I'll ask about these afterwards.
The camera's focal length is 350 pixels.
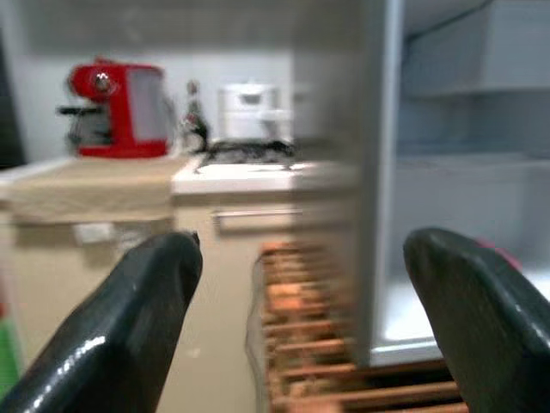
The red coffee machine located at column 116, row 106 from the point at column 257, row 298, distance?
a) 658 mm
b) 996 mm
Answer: a
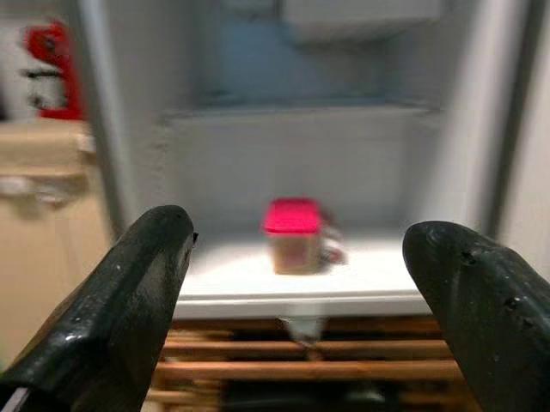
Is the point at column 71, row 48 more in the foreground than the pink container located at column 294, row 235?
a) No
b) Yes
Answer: b
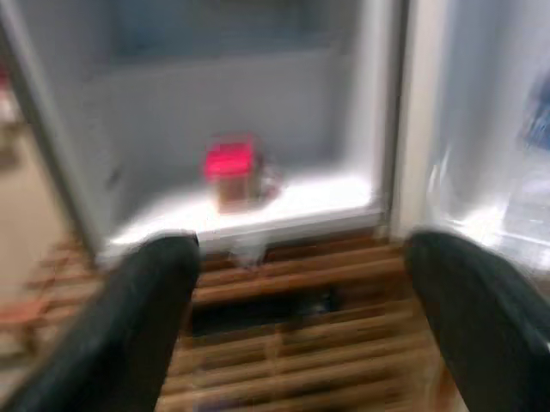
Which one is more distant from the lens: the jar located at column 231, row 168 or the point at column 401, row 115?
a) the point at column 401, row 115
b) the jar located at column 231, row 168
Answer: b
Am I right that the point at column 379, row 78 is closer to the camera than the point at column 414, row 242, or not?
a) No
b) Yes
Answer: a
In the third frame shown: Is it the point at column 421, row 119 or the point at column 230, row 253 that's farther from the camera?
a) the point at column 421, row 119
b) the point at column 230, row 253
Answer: b
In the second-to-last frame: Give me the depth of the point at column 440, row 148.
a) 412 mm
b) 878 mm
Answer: a
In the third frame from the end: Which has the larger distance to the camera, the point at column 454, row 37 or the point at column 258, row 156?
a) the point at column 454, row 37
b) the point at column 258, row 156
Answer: b
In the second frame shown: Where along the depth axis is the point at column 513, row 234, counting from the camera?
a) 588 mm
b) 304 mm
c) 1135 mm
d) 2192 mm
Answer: b
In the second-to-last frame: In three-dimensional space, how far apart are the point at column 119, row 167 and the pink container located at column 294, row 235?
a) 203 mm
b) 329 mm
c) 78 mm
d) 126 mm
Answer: a
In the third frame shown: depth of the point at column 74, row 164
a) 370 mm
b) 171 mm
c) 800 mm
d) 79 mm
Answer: a
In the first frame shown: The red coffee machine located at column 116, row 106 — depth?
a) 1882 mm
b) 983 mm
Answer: b
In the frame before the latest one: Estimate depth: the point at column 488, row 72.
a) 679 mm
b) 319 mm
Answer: b
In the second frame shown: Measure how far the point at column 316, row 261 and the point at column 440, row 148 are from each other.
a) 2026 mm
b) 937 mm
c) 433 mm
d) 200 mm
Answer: d
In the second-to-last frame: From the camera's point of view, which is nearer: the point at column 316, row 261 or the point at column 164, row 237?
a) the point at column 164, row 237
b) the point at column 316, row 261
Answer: a
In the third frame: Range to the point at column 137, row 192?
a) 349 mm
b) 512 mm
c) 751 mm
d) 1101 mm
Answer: b
